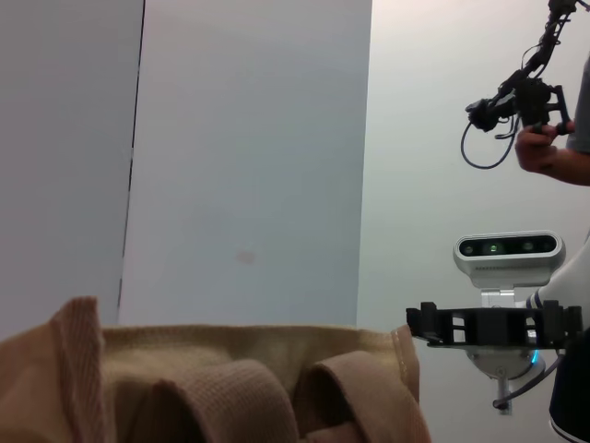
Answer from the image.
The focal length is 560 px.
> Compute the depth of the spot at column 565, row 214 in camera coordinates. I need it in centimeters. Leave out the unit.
186.3
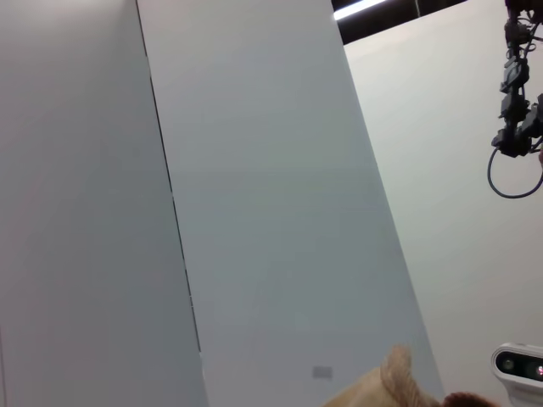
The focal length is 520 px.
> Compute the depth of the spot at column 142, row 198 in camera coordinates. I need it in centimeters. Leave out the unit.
86.5
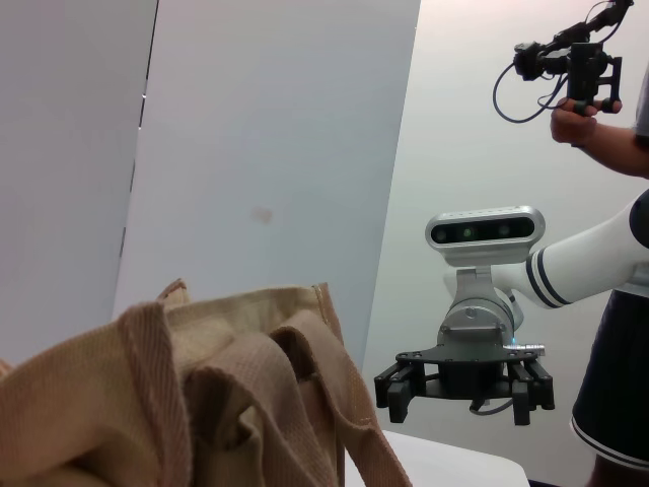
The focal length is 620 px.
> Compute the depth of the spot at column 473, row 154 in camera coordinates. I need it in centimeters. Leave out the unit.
204.6
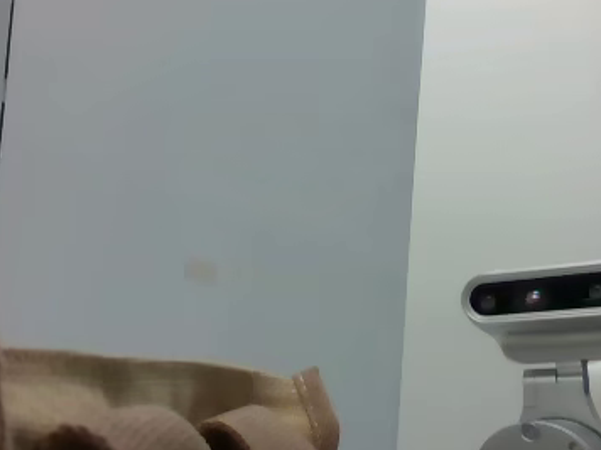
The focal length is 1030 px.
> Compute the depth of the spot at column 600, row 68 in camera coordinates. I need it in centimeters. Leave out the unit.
154.2
